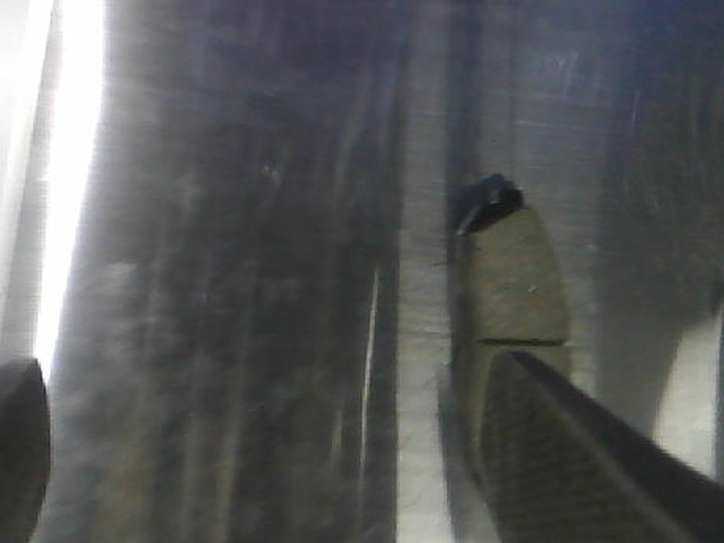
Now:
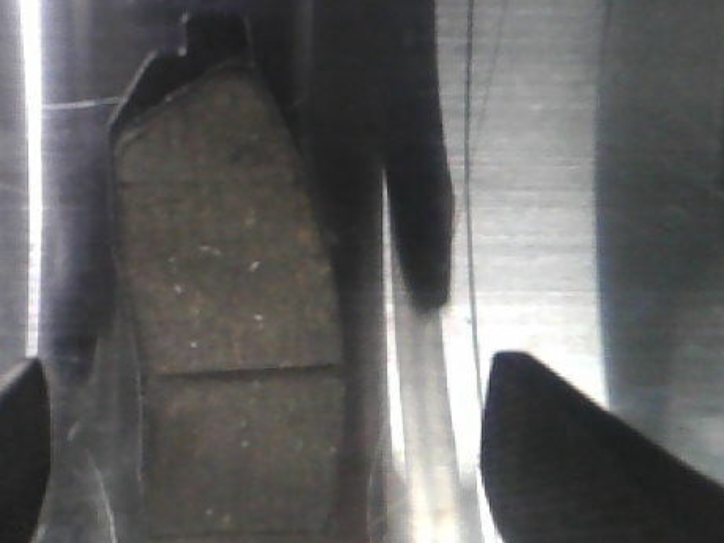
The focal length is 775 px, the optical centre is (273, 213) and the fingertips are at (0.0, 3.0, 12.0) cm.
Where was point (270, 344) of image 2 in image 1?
[537, 328]
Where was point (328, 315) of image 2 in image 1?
[563, 315]
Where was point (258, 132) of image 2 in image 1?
[536, 231]
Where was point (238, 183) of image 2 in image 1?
[526, 251]
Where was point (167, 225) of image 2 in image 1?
[494, 267]
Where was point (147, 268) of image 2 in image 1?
[484, 286]
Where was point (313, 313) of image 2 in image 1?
[557, 314]
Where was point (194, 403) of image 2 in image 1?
[503, 353]
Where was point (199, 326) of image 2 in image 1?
[505, 316]
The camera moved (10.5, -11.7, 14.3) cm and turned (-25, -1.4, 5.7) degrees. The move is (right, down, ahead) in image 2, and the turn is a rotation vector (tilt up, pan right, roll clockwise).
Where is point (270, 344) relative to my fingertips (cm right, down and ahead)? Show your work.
Same point in image 1: (537, 328)
Lens distortion: small
With the camera's turn undone = (537, 328) rotated by (25, 1.4, -5.7) degrees = (563, -47)
Parallax in y = -47 - 344 = -391 px
Pixels from centre = -47 - 213 = -260 px
Depth = (focal length * move down - pixels from centre * move ahead) / parallax = (775 * (-11.7) - (-260) * 14.3) / (-391) = (-9067.5 - (-3718)) / (-391) = -5349.5 / (-391) = 13.7 cm
Right of the camera = (x - centre x) * depth / focal length = (270 - 273) * 13.7 / 775 = -0.1 cm
Down from the camera = (y - centre y) * depth / focal length = (344 - 213) * 13.7 / 775 = 2.3 cm
Offset = (right, down, depth) - fingertips = (-0.1, 2.3, 13.7) - (0.0, 3.0, 12.0) = (-0.1, -0.7, 1.7) cm
Would closing now pinch that exact spot? no
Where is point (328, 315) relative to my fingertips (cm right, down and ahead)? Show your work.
Same point in image 1: (563, 315)
Lens distortion: small
With the camera's turn undone = (563, 315) rotated by (25, 1.4, -5.7) degrees = (591, -65)
Parallax in y = -65 - 315 = -380 px
Pixels from centre = -65 - 213 = -278 px
Depth = (focal length * move down - pixels from centre * move ahead) / parallax = (775 * (-11.7) - (-278) * 14.3) / (-380) = (-9067.5 - (-3975.4)) / (-380) = -5092.1 / (-380) = 13.4 cm
Right of the camera = (x - centre x) * depth / focal length = (328 - 273) * 13.4 / 775 = 1.0 cm
Down from the camera = (y - centre y) * depth / focal length = (315 - 213) * 13.4 / 775 = 1.8 cm
Offset = (right, down, depth) - fingertips = (1.0, 1.8, 13.4) - (0.0, 3.0, 12.0) = (1.0, -1.2, 1.4) cm
Would closing now pinch that exact spot? no
